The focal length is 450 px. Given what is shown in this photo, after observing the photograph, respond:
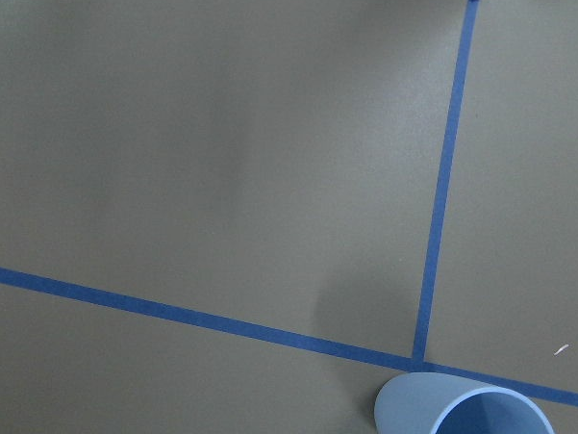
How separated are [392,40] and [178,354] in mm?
300

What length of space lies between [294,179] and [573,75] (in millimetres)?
271

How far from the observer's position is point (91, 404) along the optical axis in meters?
0.302

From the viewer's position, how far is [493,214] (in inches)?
14.38

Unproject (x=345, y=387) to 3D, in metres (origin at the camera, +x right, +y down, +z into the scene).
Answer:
(0.042, 0.125, 0.328)

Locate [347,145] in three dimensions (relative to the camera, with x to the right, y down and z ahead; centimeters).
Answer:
(4.7, -5.7, 35.6)

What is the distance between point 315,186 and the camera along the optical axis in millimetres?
347

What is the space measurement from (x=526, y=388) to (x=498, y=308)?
0.065 metres

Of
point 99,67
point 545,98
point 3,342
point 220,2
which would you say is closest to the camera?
point 3,342

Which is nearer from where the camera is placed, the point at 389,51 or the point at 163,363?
the point at 163,363

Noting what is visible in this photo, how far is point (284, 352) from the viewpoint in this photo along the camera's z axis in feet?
1.066

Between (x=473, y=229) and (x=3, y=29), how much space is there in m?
0.390

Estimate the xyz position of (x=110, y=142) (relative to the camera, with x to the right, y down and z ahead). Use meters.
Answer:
(-0.131, -0.054, 0.329)

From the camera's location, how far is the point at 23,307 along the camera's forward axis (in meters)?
0.305

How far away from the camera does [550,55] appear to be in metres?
0.395

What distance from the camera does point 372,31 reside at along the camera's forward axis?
1.225 ft

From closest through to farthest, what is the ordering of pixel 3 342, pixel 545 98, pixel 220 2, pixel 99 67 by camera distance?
pixel 3 342
pixel 99 67
pixel 220 2
pixel 545 98

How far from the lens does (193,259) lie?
1.068 feet

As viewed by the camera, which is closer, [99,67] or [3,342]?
[3,342]

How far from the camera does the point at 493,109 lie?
379mm

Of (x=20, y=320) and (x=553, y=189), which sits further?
(x=553, y=189)

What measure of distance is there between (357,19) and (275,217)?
0.180 metres

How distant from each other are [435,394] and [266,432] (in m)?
0.125
